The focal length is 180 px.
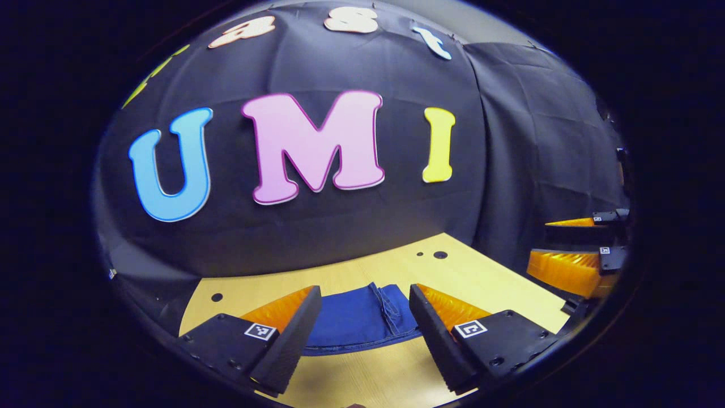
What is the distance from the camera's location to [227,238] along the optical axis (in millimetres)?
423

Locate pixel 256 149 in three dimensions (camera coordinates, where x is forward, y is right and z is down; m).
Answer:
(0.360, -0.250, -0.158)

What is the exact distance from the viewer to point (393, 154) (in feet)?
1.666

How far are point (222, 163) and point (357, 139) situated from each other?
1.164ft

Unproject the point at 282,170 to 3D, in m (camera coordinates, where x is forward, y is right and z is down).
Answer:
(0.407, -0.195, -0.103)

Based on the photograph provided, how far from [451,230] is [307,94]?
84.9 cm

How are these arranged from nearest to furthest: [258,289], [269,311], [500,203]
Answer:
1. [269,311]
2. [258,289]
3. [500,203]

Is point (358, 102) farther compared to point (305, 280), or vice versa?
point (305, 280)

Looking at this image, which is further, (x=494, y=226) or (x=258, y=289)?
(x=494, y=226)

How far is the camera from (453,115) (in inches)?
21.17

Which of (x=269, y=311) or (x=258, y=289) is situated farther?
(x=258, y=289)

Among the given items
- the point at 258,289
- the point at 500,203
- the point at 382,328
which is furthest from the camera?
the point at 500,203

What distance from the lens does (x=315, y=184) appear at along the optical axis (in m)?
0.453

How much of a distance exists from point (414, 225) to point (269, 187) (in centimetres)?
53.3

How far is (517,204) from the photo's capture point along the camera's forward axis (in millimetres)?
660

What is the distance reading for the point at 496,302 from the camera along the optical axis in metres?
0.353

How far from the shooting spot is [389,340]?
324 millimetres

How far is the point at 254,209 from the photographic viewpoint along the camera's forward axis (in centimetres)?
42.0

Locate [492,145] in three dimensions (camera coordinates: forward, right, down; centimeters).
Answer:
(66.7, 63.6, -34.5)

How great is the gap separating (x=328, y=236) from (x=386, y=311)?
312mm

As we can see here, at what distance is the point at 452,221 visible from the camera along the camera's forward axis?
775mm

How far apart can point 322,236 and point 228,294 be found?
0.445 meters

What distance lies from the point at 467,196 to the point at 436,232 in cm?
23.6
